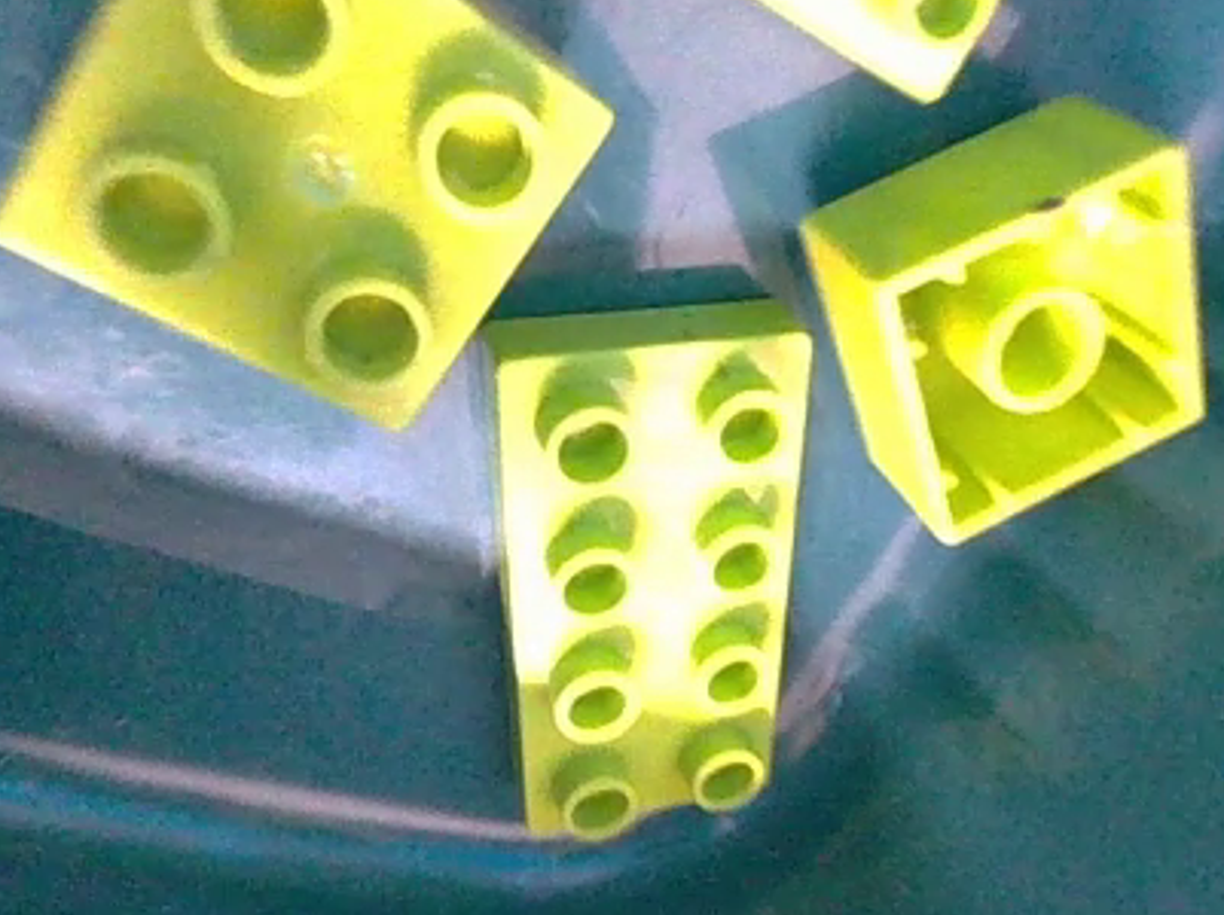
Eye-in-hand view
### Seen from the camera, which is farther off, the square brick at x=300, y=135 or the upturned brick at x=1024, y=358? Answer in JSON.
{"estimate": "upturned brick"}

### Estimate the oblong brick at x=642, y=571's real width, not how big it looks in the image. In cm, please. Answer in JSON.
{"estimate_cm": 3.1}

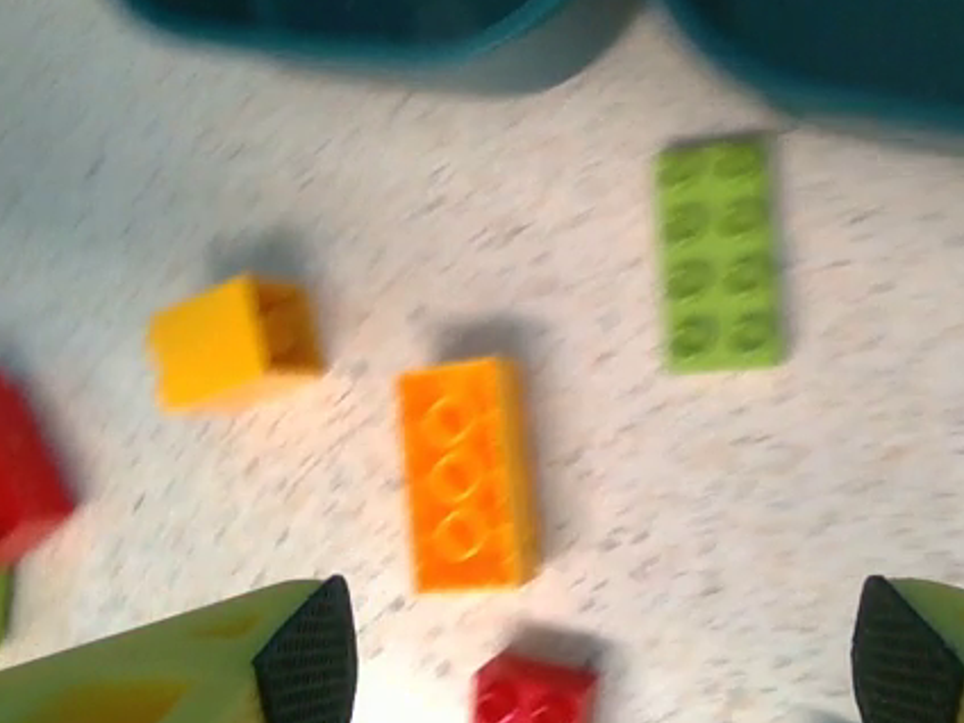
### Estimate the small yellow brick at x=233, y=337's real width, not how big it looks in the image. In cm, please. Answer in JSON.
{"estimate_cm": 3.6}

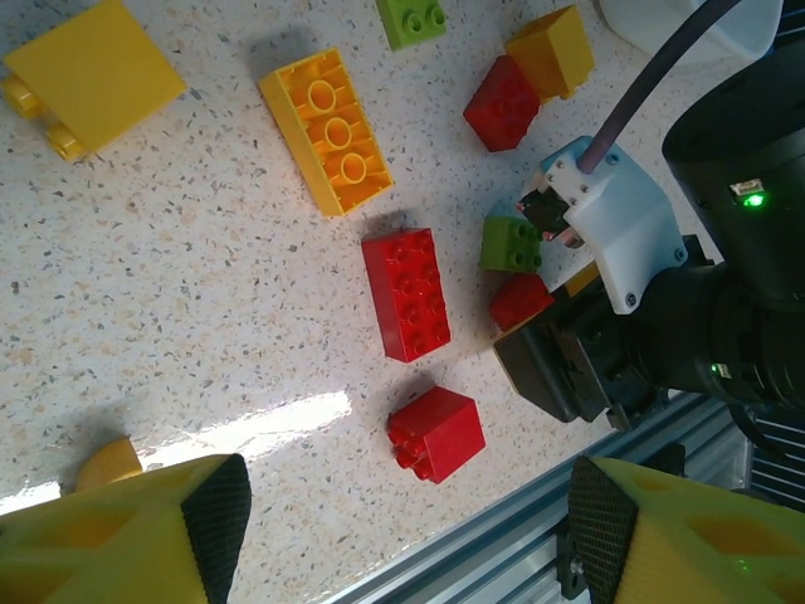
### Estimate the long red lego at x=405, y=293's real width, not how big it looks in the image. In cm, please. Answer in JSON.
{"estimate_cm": 3.6}

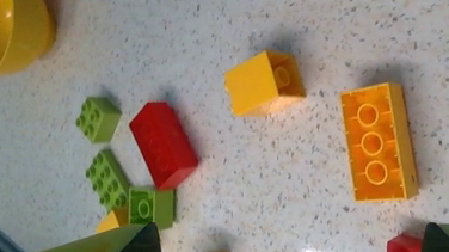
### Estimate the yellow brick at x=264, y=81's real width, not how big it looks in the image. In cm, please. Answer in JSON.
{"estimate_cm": 4.9}

